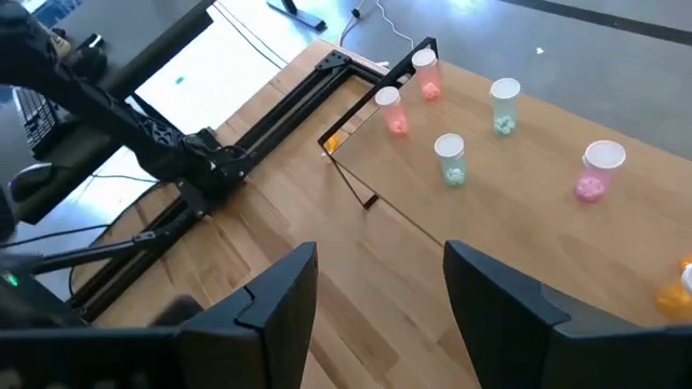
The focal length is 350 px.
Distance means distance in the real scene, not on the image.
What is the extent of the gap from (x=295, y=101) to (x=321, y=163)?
0.18m

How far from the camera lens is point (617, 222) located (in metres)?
0.30

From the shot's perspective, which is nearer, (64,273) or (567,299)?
(567,299)

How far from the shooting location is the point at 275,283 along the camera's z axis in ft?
0.25

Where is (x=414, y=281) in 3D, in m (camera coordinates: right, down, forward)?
(0.086, 0.120, 0.487)

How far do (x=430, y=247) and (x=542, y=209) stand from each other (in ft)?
0.64

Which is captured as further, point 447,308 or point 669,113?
point 669,113

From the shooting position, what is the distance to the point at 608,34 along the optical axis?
1.60 m

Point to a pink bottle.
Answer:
(595,171)

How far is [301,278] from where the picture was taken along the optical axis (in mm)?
81

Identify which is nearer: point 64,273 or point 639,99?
point 64,273

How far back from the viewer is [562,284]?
0.960 feet

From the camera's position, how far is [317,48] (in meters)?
0.82

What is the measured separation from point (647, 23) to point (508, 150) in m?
1.81

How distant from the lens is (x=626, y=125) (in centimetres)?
136.9

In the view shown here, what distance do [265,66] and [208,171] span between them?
78.56 inches

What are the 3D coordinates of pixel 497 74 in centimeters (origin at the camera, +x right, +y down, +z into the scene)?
(71.2, -59.5, 171.6)

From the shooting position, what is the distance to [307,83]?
2.454 ft
